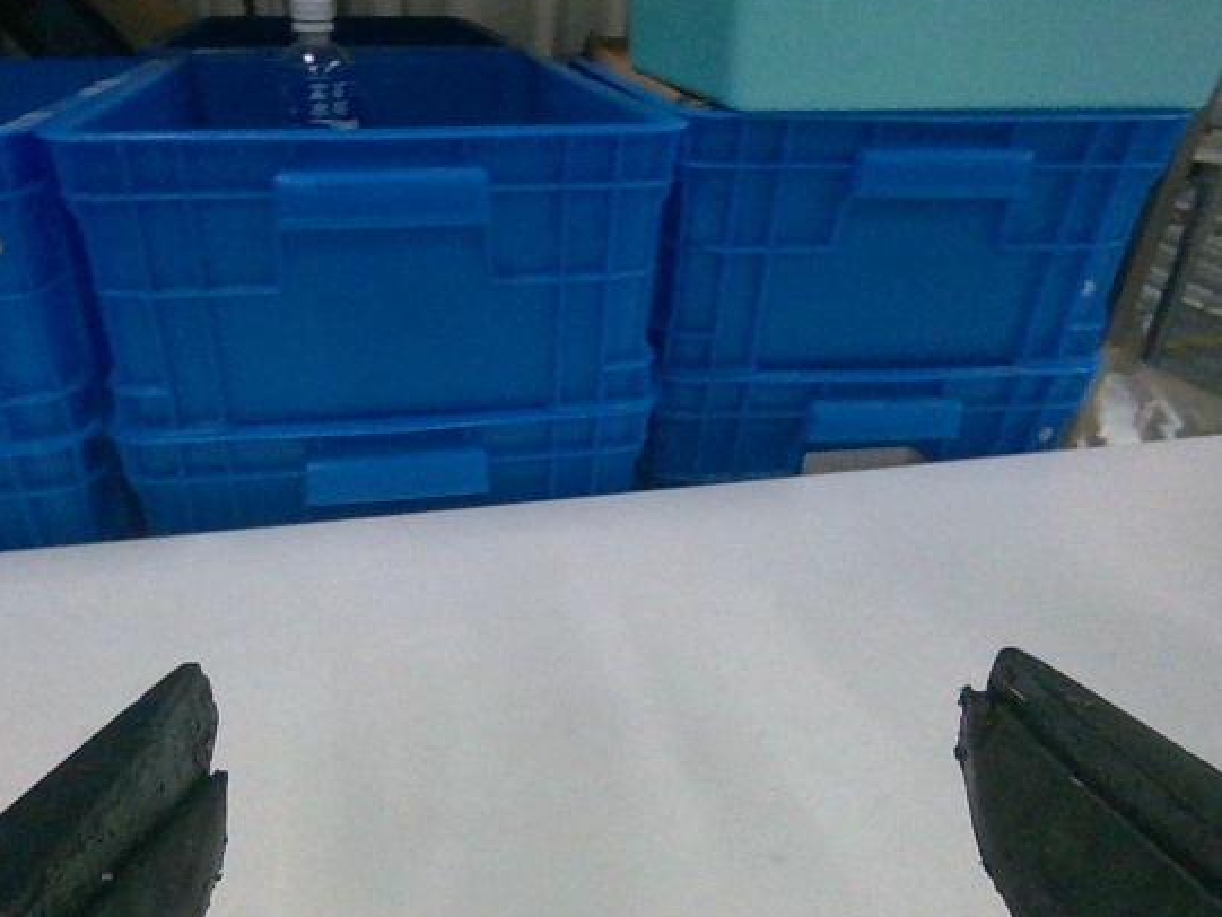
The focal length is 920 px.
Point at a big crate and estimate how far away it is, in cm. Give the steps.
Pixel: (446, 256)
Edge pixels: (89, 249), (657, 214)
Apparent size = sqrt((657 - 89)^2 + (249 - 214)^2) = 569 px
Actual size: about 29.0 cm
Distance from the camera = focal length * actual size / apparent size = 920 * 29.0 / 569 = 46.9 cm
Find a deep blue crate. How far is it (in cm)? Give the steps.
Pixel: (285, 473)
Edge pixels: (132, 484), (639, 449)
Apparent size = sqrt((639 - 132)^2 + (484 - 449)^2) = 508 px
Actual size: about 29.6 cm
Distance from the camera = focal length * actual size / apparent size = 920 * 29.6 / 508 = 53.6 cm
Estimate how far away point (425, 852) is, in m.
0.333
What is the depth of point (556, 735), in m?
0.385
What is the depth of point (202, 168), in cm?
43.3
